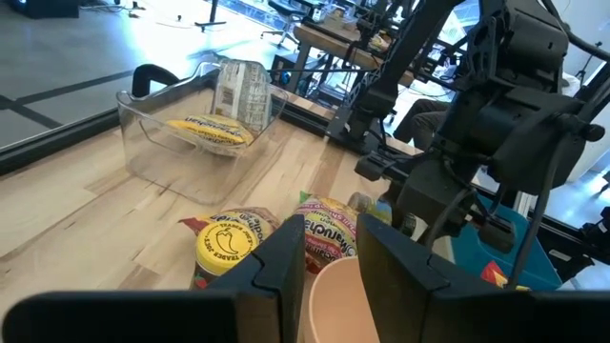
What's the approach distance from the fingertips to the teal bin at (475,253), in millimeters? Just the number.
293
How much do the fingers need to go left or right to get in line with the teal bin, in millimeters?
right: 239
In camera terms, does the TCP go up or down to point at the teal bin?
down
